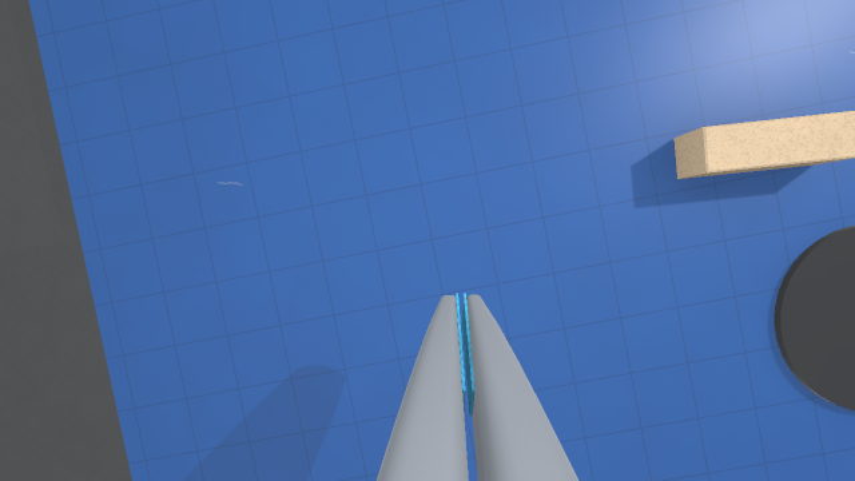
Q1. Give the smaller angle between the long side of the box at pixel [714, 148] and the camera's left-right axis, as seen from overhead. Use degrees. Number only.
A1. 6

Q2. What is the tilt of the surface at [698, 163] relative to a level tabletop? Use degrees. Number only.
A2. 90

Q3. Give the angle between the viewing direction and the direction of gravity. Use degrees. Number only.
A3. 3

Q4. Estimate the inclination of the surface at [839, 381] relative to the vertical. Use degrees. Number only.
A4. 90

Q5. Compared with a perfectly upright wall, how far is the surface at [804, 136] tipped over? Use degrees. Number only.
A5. 90

